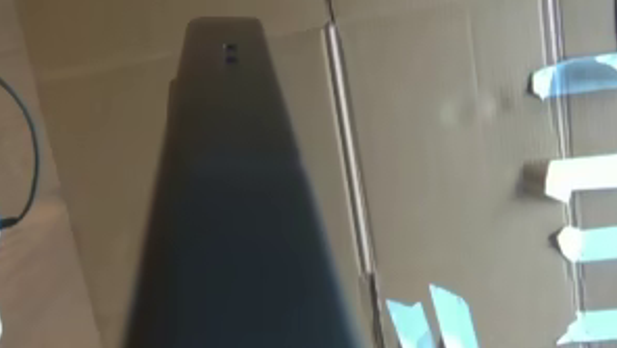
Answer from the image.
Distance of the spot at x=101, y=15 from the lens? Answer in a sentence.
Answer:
The depth at the spot at x=101, y=15 is 95.1 centimeters.
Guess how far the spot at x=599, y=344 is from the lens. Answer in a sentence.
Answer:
Along the camera's viewing axis, the spot at x=599, y=344 is 108.2 centimeters out.
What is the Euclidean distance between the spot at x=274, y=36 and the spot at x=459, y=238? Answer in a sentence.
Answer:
As the crow flies, the spot at x=274, y=36 to the spot at x=459, y=238 is 40.4 centimeters.
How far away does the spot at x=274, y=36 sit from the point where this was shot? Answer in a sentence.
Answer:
In camera coordinates, the spot at x=274, y=36 has a depth of 96.8 centimeters.
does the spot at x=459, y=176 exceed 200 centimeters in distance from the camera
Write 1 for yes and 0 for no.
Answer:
0
